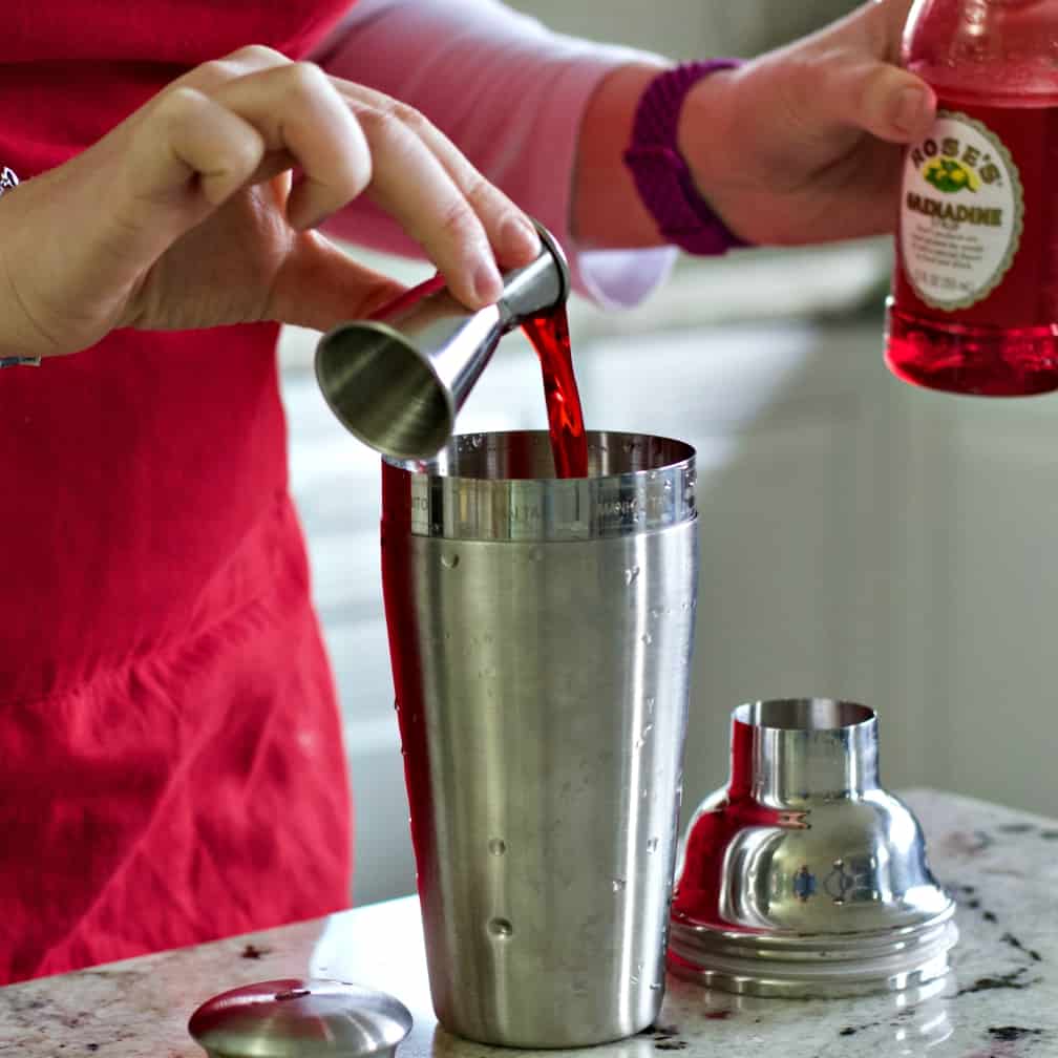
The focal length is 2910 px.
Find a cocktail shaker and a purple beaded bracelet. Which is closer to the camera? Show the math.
Cocktail shaker: pixel (543, 723), depth ≈ 74.2 cm
Purple beaded bracelet: pixel (671, 165), depth ≈ 105.9 cm
Compare the depths: 74.2 < 105.9
Answer: cocktail shaker
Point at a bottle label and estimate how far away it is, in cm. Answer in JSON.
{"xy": [959, 212], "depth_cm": 87.2}
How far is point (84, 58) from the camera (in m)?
0.921
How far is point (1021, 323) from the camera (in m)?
0.893
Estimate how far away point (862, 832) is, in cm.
80.5
